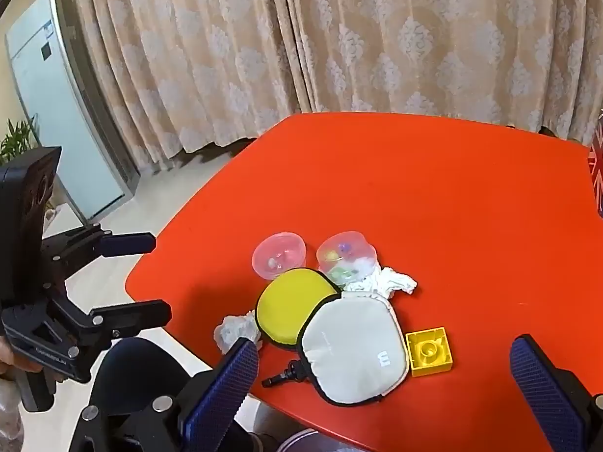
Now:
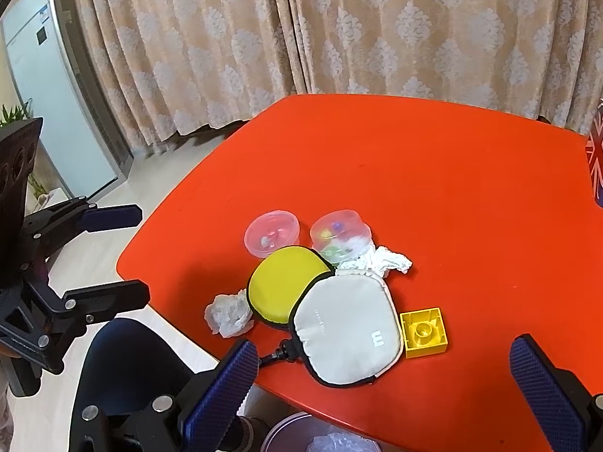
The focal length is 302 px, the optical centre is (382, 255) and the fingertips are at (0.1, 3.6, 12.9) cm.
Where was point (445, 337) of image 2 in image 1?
[450, 356]
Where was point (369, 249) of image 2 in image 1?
[375, 270]
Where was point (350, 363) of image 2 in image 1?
[357, 382]
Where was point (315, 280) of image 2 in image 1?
[322, 302]
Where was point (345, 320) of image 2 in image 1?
[352, 341]
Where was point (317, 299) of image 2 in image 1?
[324, 321]
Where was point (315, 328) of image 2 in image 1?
[323, 349]
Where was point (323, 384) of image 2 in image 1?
[331, 403]
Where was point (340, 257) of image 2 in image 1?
[346, 278]
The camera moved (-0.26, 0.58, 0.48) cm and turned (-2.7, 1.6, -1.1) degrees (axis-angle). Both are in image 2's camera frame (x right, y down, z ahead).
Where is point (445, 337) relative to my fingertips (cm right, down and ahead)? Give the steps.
In image 1: (450, 356)
Lens distortion: small
With the camera's turn undone = (450, 356) rotated by (2.7, -1.6, 1.1) degrees = (439, 341)
Shift in x = 439 − 445 = -6 px, too small to triangulate
Estimated depth ≈ 21.6 cm
Right of the camera ≈ 4.7 cm
Down from the camera ≈ 6.1 cm
From the fingertips = (right, down, depth) − fingertips = (4.7, 6.1, 21.6) − (0.1, 3.6, 12.9) = (4.6, 2.5, 8.7) cm
Between the fingers? no
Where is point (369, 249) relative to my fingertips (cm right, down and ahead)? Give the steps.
In image 1: (375, 270)
Lens distortion: small
With the camera's turn undone = (375, 270) rotated by (2.7, -1.6, 1.1) degrees = (366, 256)
Shift in y = 256 − 249 = 7 px, too small to triangulate
Estimated depth ≈ 28.3 cm
Right of the camera = (x − centre x) × depth ÷ focal length = (369 − 382) × 28.3 ÷ 302 = -1.2 cm
Down from the camera = (y − centre y) × depth ÷ focal length = (249 − 255) × 28.3 ÷ 302 = -0.6 cm
From the fingertips = (right, down, depth) − fingertips = (-1.2, -0.6, 28.3) − (0.1, 3.6, 12.9) = (-1.3, -4.2, 15.4) cm
Between the fingers? no
